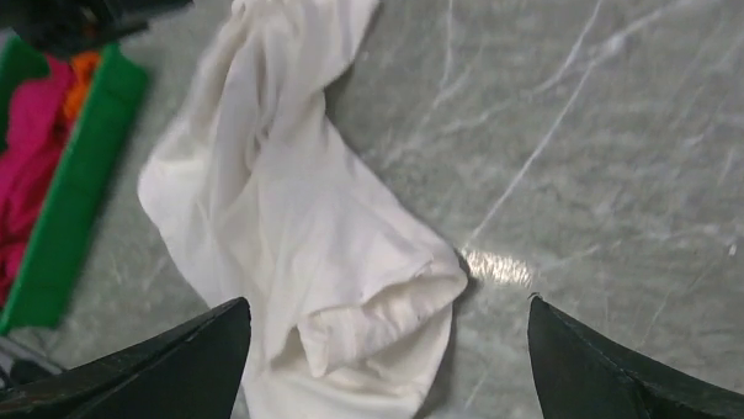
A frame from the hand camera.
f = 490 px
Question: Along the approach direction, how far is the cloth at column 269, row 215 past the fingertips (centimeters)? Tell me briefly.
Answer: 24.9 cm forward.

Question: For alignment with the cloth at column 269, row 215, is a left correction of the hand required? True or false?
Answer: true

